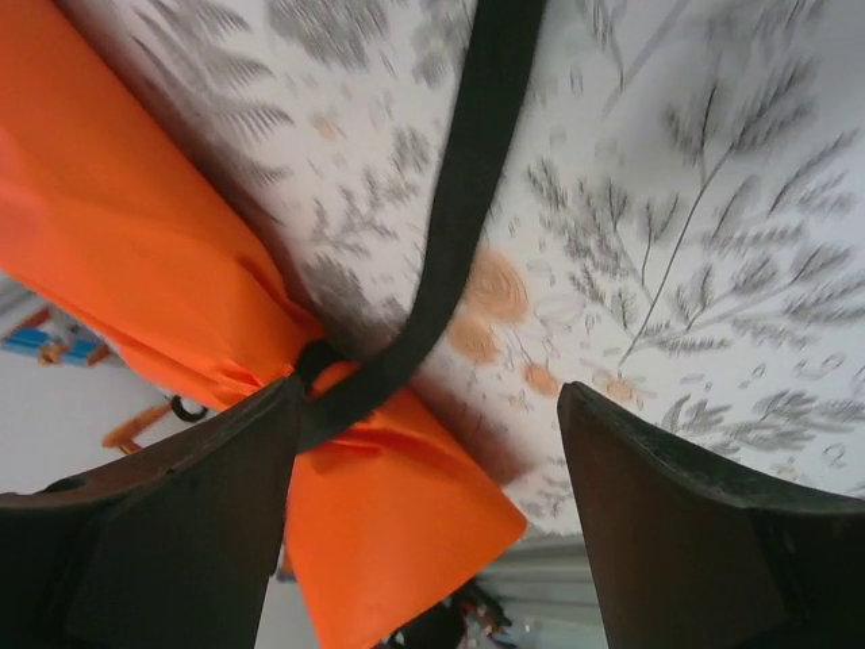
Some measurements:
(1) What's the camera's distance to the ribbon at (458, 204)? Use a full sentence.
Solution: The ribbon at (458, 204) lies at roughly 0.202 m from the camera.
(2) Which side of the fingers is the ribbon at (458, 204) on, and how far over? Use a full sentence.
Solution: The side-to-side move that centers the gripper on the ribbon at (458, 204) is 0.010 m right.
